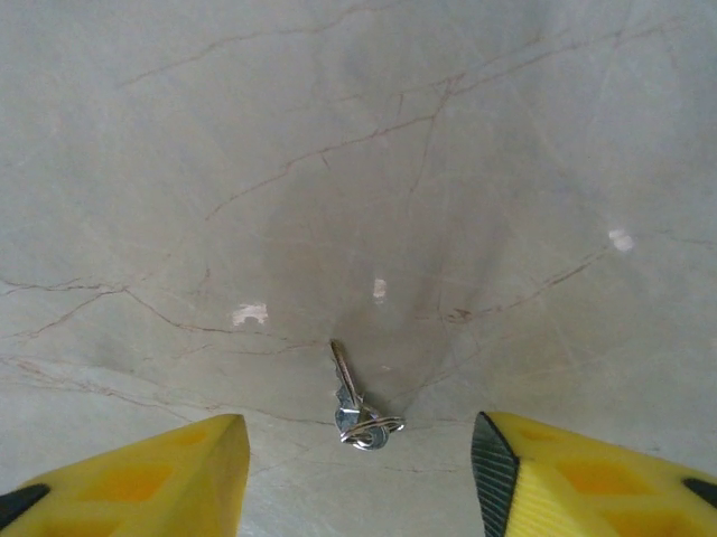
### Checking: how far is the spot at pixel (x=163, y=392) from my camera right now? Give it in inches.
4.6in

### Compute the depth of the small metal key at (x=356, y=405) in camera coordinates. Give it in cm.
10.4cm

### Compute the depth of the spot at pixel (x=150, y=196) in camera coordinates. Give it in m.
0.091m

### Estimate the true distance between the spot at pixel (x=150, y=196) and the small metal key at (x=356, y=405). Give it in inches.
2.6in

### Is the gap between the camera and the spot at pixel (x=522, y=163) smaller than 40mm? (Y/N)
N

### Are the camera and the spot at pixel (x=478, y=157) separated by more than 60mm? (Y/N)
Y

